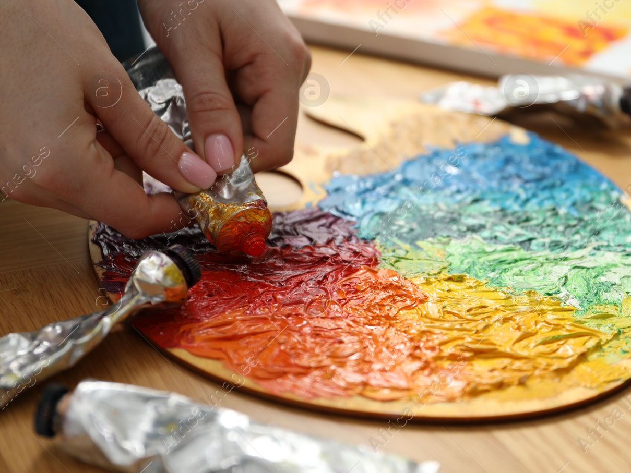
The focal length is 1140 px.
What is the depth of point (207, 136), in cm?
50.6
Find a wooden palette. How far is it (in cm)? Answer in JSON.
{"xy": [511, 303], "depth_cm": 47.0}
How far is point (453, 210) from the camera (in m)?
0.546
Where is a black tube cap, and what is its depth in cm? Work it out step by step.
Location: (48, 409)
Edge pixels: (41, 435), (55, 383)
Size in the image = sqrt((55 - 41)^2 + (435 - 383)^2) = 54 px
True size ≈ 1.9 cm
Depth = focal length * true size / size in the image = 1140 * 1.9 / 54 = 40.1 cm
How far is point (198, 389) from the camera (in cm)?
43.2
